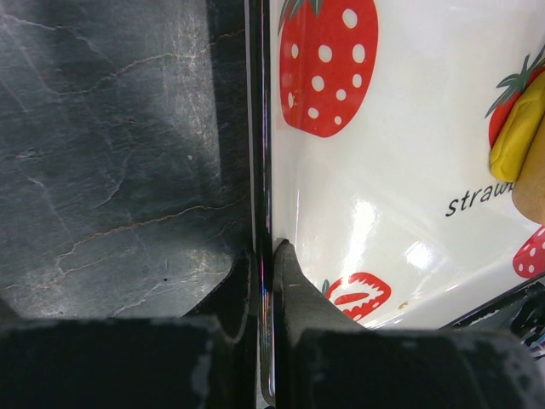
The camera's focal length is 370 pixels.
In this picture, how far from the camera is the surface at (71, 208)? Roughly 10.9 cm
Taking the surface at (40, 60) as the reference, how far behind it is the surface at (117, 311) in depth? Roughly 5.0 cm
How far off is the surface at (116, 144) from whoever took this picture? Roughly 10.5 cm
